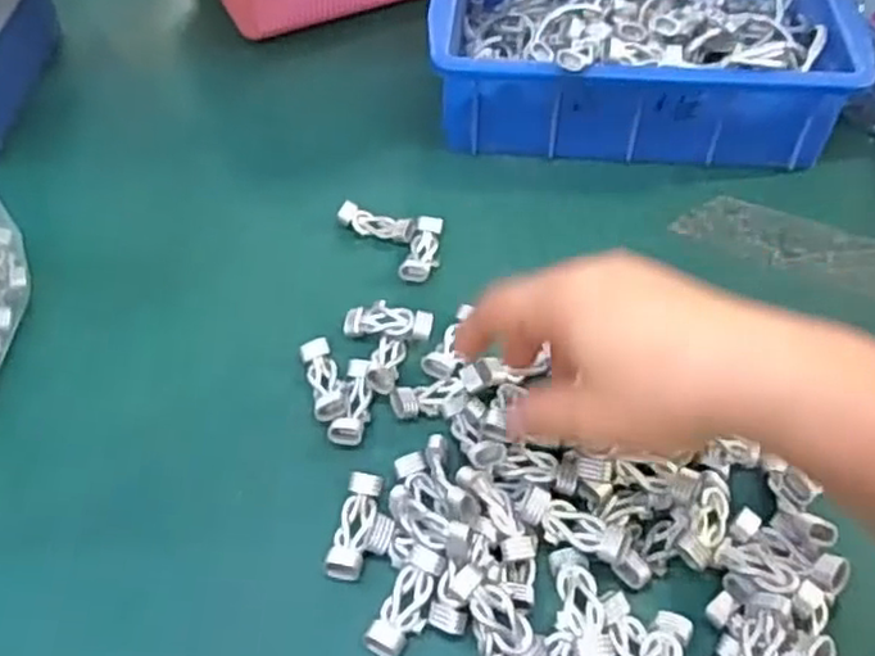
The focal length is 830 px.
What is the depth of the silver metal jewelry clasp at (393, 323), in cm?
41.5
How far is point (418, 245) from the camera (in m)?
0.454
